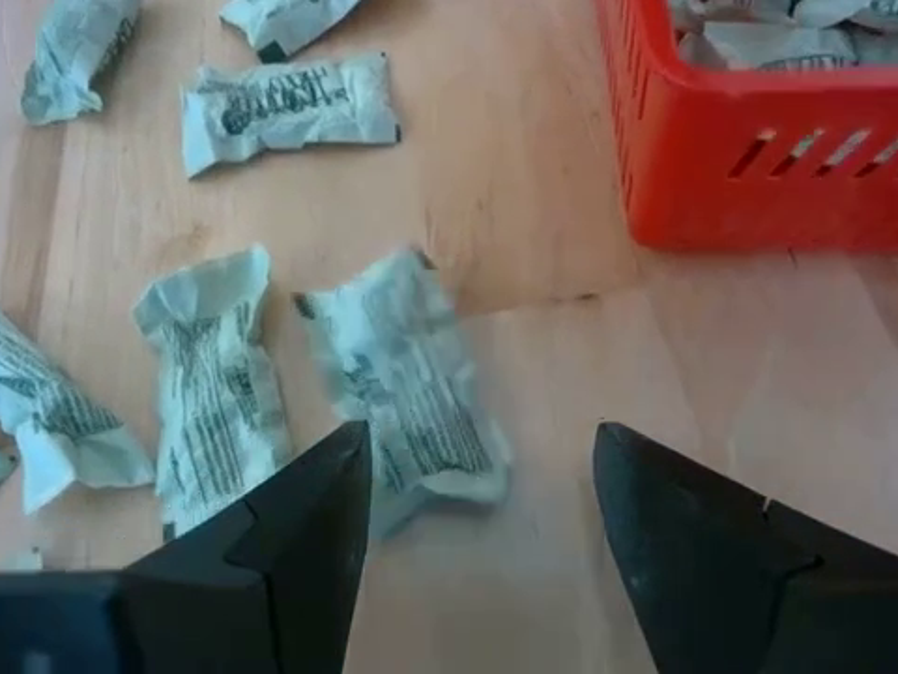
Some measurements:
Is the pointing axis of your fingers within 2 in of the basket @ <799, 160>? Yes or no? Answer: No.
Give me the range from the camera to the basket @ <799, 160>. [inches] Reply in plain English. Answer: The basket @ <799, 160> lies at roughly 3.7 in from the camera.
